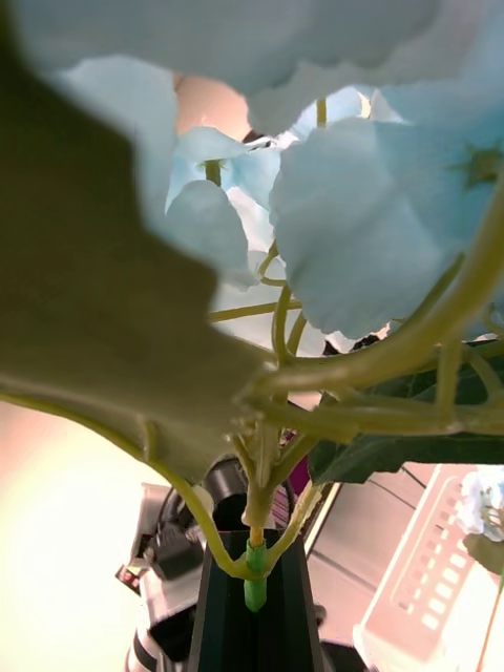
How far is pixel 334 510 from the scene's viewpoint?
209.7 cm

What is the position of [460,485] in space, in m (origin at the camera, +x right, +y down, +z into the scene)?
(0.347, 0.241, 0.665)

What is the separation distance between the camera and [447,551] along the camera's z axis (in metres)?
0.641

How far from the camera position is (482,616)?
55.0cm

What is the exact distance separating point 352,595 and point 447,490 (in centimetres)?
168.9

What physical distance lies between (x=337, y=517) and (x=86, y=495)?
129.4cm

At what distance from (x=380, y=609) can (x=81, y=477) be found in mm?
1886

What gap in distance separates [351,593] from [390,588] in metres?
1.633

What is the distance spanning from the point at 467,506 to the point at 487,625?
0.162 meters

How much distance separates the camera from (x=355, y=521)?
2.079 metres

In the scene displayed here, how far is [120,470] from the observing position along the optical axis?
7.089 feet

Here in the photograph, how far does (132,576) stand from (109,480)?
530 mm

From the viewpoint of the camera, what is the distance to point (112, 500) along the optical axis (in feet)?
6.921

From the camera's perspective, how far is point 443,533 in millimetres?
648

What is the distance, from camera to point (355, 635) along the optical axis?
62.3cm

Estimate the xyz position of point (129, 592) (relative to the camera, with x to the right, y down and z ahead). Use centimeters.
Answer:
(-54.7, 119.5, 191.1)

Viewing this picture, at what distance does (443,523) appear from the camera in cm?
65.1

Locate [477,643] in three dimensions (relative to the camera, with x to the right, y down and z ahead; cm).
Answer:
(30.2, 40.1, 53.6)
